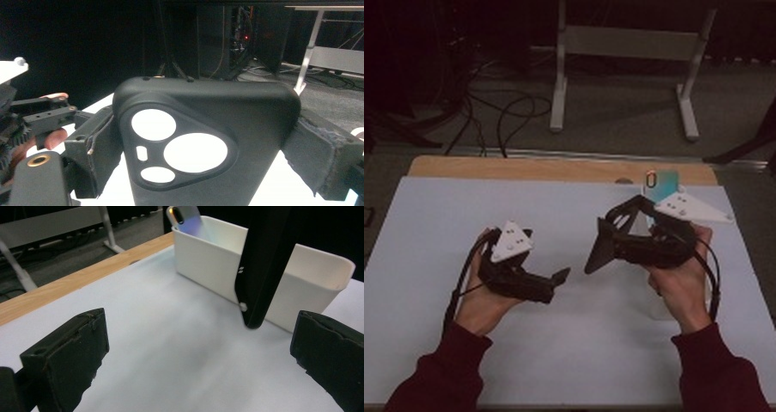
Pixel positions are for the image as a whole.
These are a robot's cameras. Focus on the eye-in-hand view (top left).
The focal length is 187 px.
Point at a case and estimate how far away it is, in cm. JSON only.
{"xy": [206, 141], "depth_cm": 7.9}
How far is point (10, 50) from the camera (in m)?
0.794
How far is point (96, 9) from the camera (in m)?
1.051
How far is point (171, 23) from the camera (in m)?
1.475
